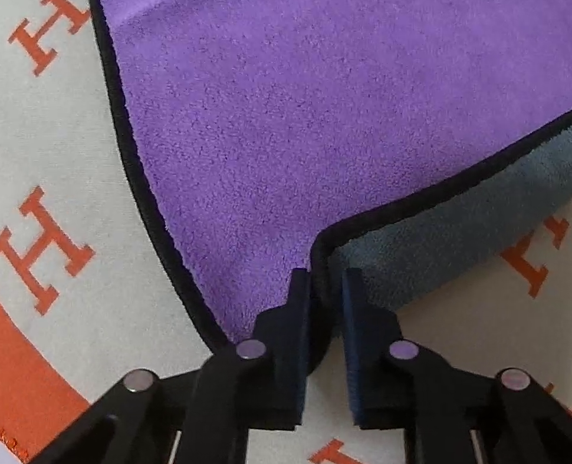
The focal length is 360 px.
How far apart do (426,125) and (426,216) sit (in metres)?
0.039

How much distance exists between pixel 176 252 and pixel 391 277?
0.082m

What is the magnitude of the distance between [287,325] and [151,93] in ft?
0.351

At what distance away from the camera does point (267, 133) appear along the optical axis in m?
0.137

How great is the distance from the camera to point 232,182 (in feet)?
0.447

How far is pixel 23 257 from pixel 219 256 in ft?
0.326

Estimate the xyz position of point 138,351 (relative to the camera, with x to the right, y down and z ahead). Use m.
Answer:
(-0.062, 0.052, 0.139)

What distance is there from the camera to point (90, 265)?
13.9 cm

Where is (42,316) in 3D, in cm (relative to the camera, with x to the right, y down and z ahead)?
(-11.4, 4.3, 13.8)

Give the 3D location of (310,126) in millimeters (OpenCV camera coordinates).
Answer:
(9, -41, 137)

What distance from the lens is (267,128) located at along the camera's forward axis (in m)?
0.137

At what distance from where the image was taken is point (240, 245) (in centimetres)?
13.6

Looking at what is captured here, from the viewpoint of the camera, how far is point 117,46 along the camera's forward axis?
0.136 meters

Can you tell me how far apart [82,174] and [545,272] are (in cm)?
22.0

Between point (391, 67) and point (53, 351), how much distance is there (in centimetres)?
20.0

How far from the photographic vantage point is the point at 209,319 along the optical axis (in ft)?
0.444

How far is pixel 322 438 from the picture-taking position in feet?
0.462

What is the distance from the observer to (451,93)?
0.139 meters
